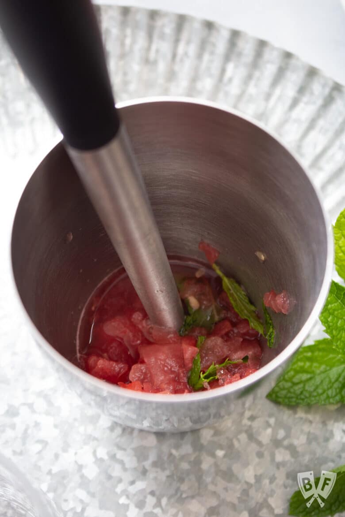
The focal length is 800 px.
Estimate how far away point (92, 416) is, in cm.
30.3
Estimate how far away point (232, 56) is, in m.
0.369
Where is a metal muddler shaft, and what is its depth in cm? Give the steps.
Location: (131, 225)
Edges: (100, 149), (173, 327)
Size in pixels = √((173 - 100)² + (327 - 149)²) = 192 px
Actual size ≈ 5.7 cm
Depth = focal length × actual size / size in pixels = 800 × 5.7 / 192 = 23.8 cm
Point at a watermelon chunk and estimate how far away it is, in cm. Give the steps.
Location: (165, 366)
Edges: (150, 344), (180, 392)
Size in pixels = √((180 - 150)² + (392 - 344)²) = 57 px
Actual size ≈ 2.0 cm
Depth = focal length × actual size / size in pixels = 800 × 2.0 / 57 = 28.1 cm
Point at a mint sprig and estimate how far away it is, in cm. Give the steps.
Location: (240, 301)
Edges: (213, 264), (263, 333)
Size in pixels = √((263 - 213)² + (333 - 264)²) = 85 px
Actual size ≈ 3.3 cm
Depth = focal length × actual size / size in pixels = 800 × 3.3 / 85 = 31.1 cm
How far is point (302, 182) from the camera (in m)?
0.259
